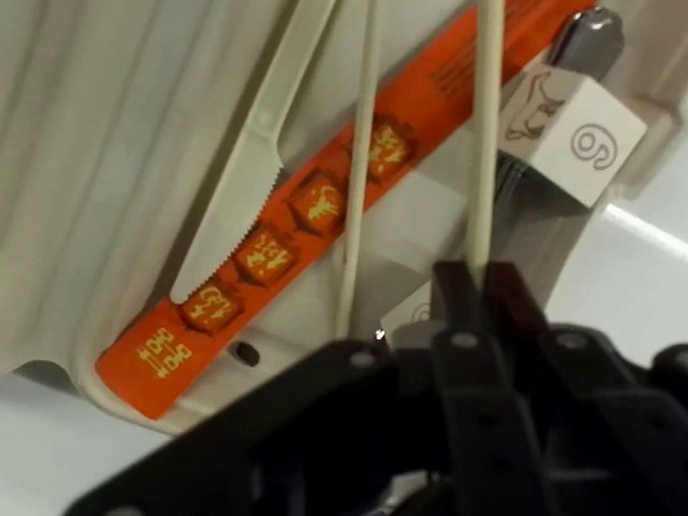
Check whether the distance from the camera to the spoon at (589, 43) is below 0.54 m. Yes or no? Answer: yes
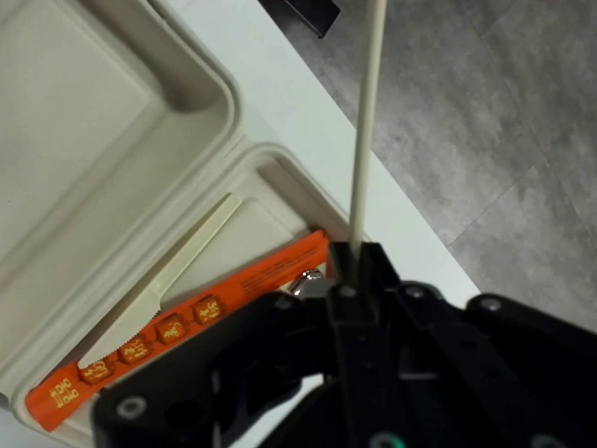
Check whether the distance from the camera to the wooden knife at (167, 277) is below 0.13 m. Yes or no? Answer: no
